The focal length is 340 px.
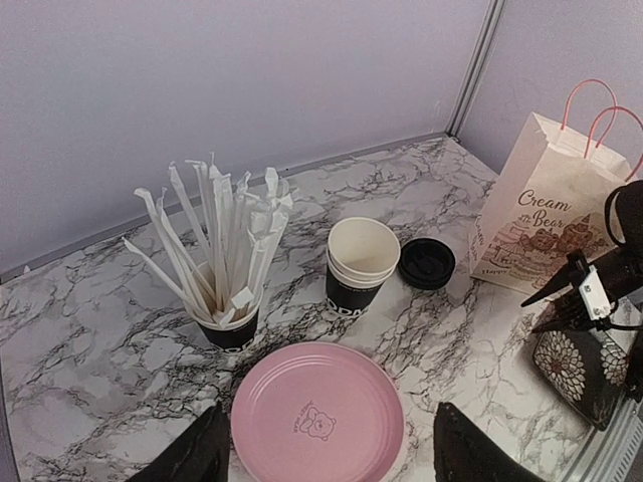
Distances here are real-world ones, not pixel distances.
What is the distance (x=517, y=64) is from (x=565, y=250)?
0.548 meters

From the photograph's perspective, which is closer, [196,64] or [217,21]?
[217,21]

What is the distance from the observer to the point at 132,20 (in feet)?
1.089

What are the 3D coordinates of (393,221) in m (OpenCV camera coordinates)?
(0.120, -0.049, 0.614)

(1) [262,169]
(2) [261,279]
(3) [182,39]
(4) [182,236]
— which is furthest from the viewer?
(1) [262,169]

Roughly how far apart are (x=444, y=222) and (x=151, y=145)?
0.548 m

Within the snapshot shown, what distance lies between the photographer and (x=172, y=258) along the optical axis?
12.24 inches

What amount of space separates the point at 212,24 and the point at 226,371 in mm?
482

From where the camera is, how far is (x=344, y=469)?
328 mm

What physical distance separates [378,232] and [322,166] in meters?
0.321

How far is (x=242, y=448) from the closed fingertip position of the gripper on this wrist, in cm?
29.2

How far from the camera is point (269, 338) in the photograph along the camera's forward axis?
43.3 cm

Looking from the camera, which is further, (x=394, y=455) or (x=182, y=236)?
(x=182, y=236)

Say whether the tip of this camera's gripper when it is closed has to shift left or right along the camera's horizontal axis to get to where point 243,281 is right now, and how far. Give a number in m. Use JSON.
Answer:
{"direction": "left", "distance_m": 0.082}

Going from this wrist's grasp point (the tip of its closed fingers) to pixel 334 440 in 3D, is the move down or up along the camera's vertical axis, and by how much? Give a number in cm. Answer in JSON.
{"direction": "down", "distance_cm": 17.0}

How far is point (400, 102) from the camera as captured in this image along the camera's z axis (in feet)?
2.435

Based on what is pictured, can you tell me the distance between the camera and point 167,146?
0.502m

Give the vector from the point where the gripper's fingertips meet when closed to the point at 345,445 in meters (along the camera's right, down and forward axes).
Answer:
(0.019, 0.176, 0.255)

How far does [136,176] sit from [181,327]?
27.3cm

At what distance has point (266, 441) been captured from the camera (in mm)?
338

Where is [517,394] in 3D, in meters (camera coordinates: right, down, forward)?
(0.278, 0.213, 0.411)

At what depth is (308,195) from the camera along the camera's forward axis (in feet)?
2.070

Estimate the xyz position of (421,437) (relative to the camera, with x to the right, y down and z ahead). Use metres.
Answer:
(0.117, 0.235, 0.366)

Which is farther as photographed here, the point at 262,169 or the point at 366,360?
the point at 262,169

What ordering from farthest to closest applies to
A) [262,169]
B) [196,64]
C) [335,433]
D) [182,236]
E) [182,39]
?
[262,169], [182,236], [196,64], [182,39], [335,433]

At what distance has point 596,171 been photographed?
346 millimetres

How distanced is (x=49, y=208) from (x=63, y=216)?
0.103ft
